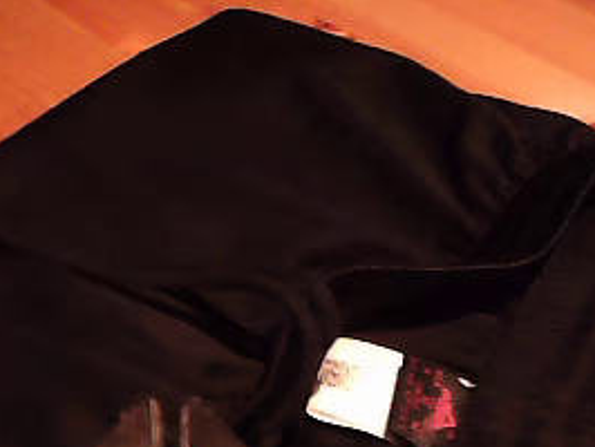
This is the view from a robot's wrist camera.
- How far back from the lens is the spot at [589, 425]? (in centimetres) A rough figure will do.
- Approximately 38 centimetres
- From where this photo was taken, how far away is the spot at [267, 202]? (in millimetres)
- Approximately 452 millimetres
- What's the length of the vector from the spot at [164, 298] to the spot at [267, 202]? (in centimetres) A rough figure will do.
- Approximately 7 centimetres
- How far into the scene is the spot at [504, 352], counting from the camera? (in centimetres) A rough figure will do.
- Approximately 39 centimetres
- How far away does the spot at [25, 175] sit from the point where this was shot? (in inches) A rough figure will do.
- Approximately 18 inches
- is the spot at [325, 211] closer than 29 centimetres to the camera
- No
